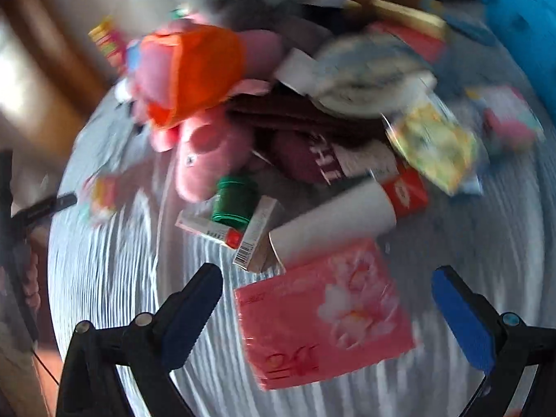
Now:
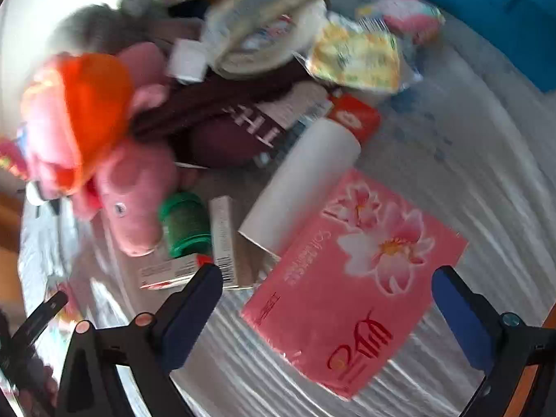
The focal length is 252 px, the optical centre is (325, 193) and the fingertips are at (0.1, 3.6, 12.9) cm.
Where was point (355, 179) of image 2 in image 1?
[368, 250]
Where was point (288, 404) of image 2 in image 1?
[226, 367]
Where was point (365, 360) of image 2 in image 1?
[291, 373]
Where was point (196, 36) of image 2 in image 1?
[314, 51]
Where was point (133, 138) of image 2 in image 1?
[226, 113]
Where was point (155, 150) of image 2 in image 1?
[240, 132]
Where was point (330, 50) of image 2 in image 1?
[415, 126]
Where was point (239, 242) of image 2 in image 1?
[266, 239]
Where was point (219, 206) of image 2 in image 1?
[266, 204]
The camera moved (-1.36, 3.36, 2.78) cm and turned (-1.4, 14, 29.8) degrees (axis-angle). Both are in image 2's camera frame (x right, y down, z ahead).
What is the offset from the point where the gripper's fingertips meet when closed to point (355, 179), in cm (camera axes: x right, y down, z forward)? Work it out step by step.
Match in image 1: (368, 250)
Lens distortion: small
Corrected for the turn = (368, 250) rotated by (1.4, -14, -29.8) degrees = (329, 230)
Parallax in y = 230 - 179 = 51 px
Pixels from centre = 230 - 193 = 37 px
Depth = (focal length * move down - pixels from centre * move ahead) / parallax = (252 * 3.36 - 37 * 2.78) / 51 = (846.72 - 102.86) / 51 = 743.86 / 51 = 14.6 cm
Right of the camera = (x - centre x) * depth / focal length = (355 - 325) * 14.6 / 252 = 1.7 cm
Down from the camera = (y - centre y) * depth / focal length = (179 - 193) * 14.6 / 252 = -0.8 cm
Offset = (right, down, depth) - fingertips = (1.7, -0.8, 14.6) - (0.1, 3.6, 12.9) = (1.6, -4.4, 1.7) cm
Between the fingers? no
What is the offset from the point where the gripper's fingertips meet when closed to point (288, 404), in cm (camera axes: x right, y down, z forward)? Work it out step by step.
Match in image 1: (226, 367)
Lens distortion: too large to triangulate
Estimated depth ~ 14.7 cm
Right of the camera ~ -3.0 cm
Down from the camera ~ 16.8 cm
Offset = (right, down, depth) - fingertips = (-3.0, 16.8, 14.7) - (0.1, 3.6, 12.9) = (-3.1, 13.2, 1.8) cm
Between the fingers? no
